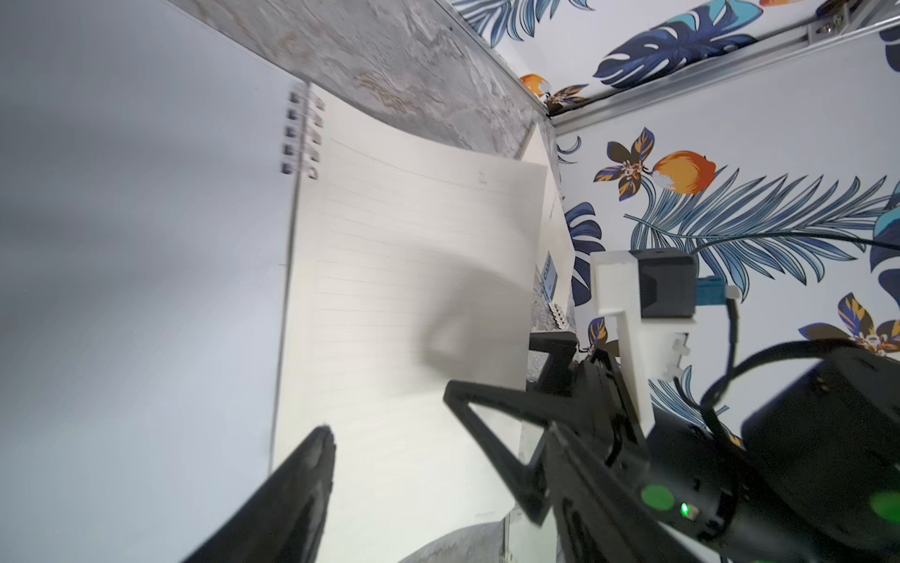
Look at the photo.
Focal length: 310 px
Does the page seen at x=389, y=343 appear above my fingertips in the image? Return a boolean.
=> true
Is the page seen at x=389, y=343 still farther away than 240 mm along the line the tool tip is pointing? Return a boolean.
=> false
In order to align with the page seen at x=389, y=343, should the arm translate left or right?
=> left
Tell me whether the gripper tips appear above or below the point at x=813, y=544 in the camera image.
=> above
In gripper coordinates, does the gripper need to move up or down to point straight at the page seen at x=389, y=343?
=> down
